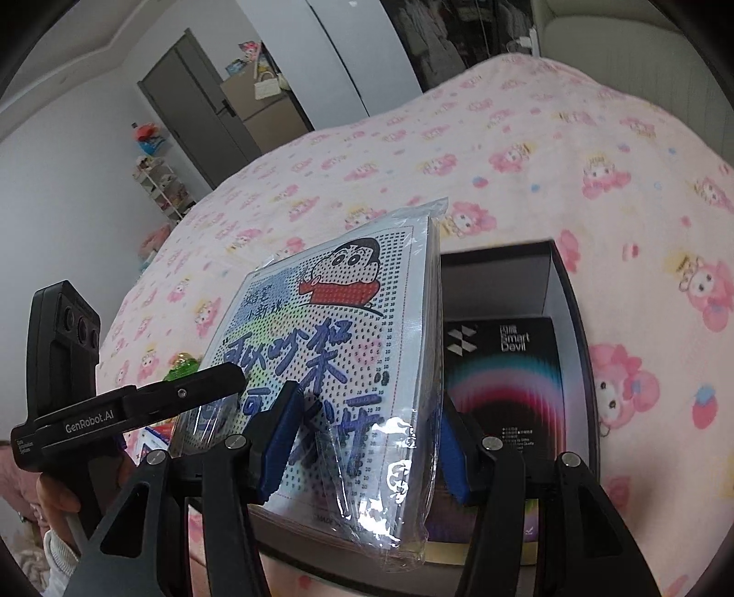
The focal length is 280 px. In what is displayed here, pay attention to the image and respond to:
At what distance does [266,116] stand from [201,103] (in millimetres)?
1008

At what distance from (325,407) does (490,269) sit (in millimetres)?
172

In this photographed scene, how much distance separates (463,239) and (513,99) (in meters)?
0.520

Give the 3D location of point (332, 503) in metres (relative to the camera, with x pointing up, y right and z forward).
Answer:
(-0.073, -0.012, 0.092)

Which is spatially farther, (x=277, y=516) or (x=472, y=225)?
(x=472, y=225)

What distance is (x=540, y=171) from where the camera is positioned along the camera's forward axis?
332mm

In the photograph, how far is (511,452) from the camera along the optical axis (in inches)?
2.79

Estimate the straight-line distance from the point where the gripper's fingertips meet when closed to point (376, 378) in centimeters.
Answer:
2.2

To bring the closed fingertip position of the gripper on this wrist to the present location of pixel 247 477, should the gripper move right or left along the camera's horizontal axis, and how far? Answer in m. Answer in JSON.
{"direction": "left", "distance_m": 0.034}

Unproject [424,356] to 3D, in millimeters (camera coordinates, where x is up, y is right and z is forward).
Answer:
(-16, 24, 107)

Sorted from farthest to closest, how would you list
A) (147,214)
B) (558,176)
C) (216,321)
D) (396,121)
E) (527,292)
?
(147,214), (396,121), (216,321), (558,176), (527,292)

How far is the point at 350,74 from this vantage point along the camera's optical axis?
1292mm

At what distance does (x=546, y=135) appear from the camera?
350 mm

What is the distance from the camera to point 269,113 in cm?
159.3

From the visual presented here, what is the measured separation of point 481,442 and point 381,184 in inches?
21.60

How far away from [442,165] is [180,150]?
301.8cm

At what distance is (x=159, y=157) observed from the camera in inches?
74.23

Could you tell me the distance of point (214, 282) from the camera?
56.1cm

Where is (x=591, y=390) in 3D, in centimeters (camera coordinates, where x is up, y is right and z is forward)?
(-4.2, 12.6, 11.5)

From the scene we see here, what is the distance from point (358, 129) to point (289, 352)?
1.006 meters

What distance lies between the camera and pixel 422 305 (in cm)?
12.0

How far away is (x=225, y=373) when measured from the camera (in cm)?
14.5

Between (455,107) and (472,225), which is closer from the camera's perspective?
(472,225)

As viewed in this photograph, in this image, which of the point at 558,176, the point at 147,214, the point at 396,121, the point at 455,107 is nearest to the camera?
the point at 558,176

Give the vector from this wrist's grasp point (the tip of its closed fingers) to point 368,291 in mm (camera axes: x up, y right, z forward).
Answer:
(47, 1, 9)

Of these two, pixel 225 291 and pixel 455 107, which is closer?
pixel 225 291

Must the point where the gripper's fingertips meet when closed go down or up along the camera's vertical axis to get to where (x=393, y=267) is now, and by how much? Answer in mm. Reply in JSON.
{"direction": "up", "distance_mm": 60}
